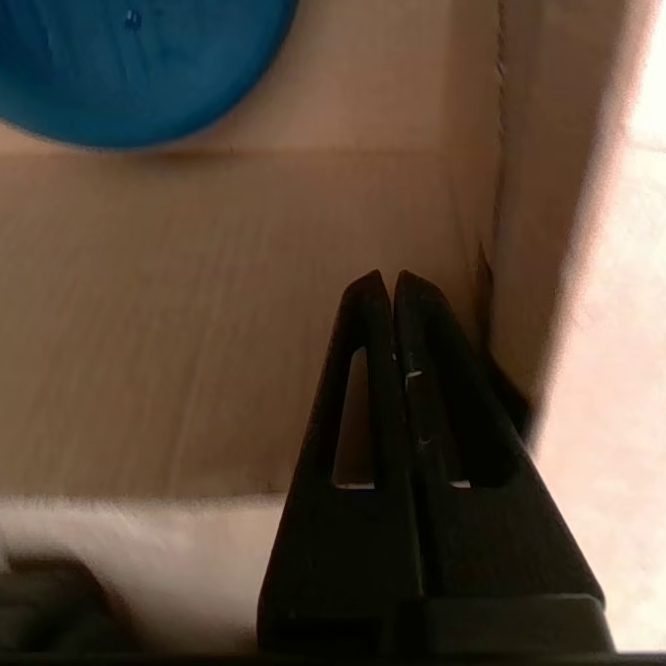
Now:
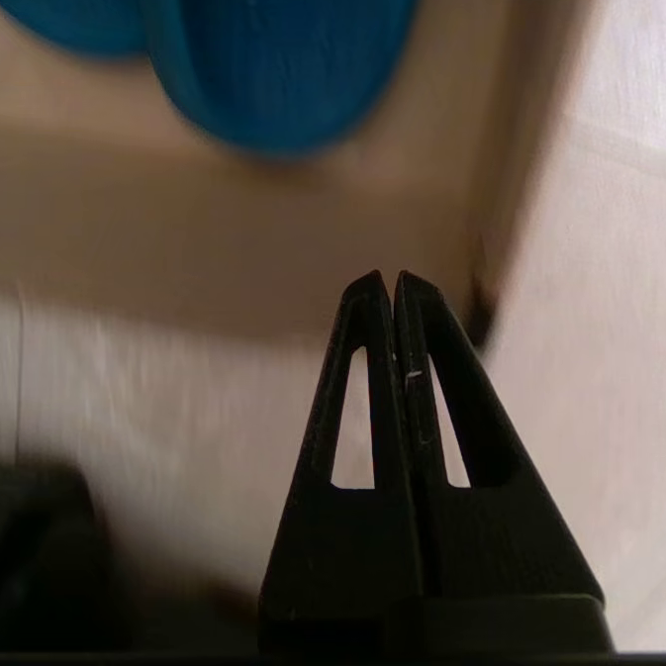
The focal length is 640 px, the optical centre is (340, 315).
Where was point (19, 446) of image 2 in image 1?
[8, 550]
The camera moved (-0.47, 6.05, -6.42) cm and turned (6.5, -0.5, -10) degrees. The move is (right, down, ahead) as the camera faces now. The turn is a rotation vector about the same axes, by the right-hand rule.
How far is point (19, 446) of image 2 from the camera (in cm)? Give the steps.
Same point in image 1: (8, 550)
Lens distortion: small
Without the rotation = (8, 550) rotated by (-6.5, 0.5, 10) degrees = (-43, 570)
Shift in y = 570 - 446 = 124 px
Pixels from centre = 570 - 315 = 255 px
Depth = (focal length · move down - pixels from centre · move ahead) / shift = (640 · 6.05 - 255 · (-6.42)) / 124 = (3872 - (-1637.1)) / 124 = 5509.1 / 124 = 44.4 cm
